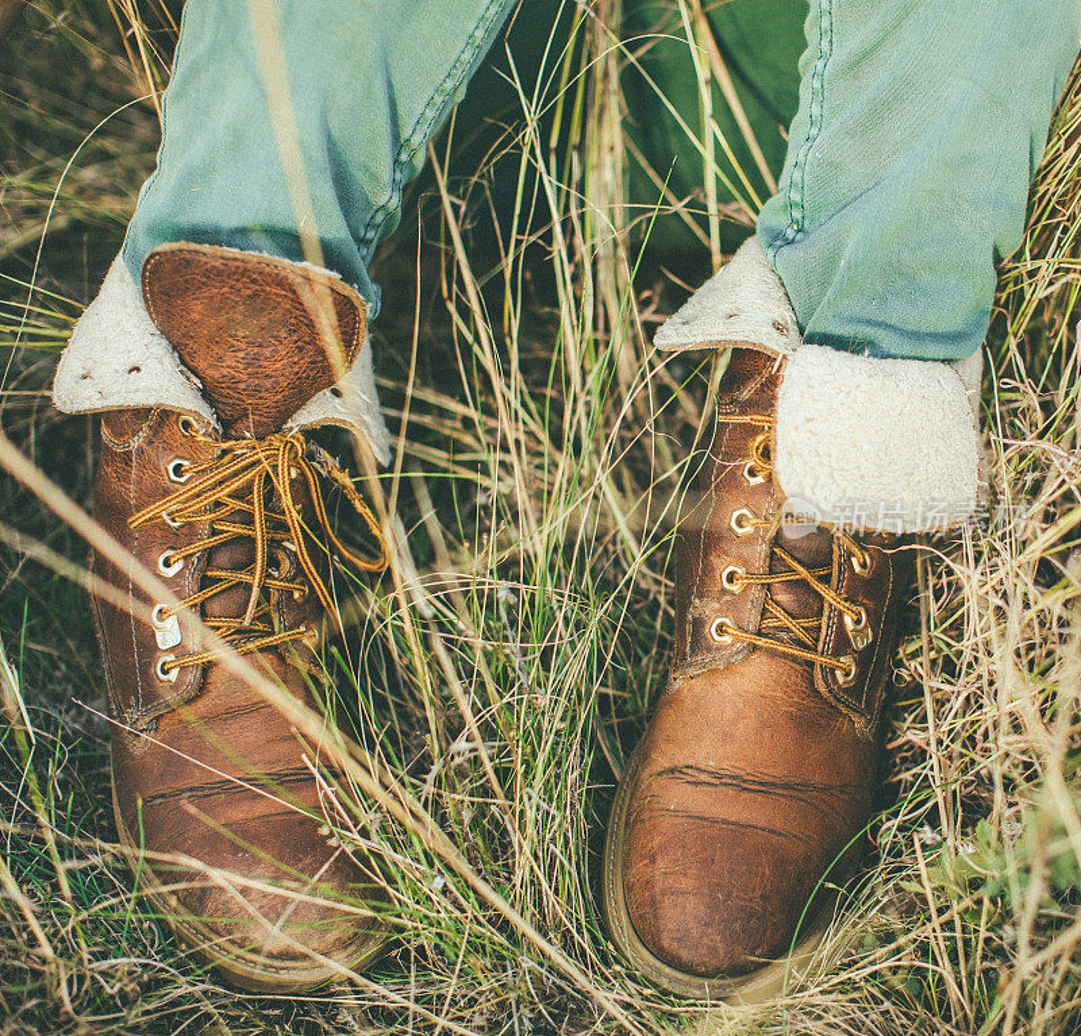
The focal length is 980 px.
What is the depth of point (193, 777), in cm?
38.8
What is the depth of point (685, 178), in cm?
47.9
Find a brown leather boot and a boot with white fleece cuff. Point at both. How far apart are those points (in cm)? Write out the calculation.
Brown leather boot: at (254, 607), depth ~ 40.1 cm
Boot with white fleece cuff: at (776, 639), depth ~ 39.7 cm
Gap across the image ~ 21.4 cm
Depth gap = 40.1 - 39.7 = 0.4 cm
Straight-line distance = sqrt(gap across the image**2 + depth gap**2) = sqrt(21.4**2 + 0.4**2) = 21.4 cm
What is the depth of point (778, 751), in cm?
39.0
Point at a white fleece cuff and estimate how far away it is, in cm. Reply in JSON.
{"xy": [161, 380], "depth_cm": 36.1}
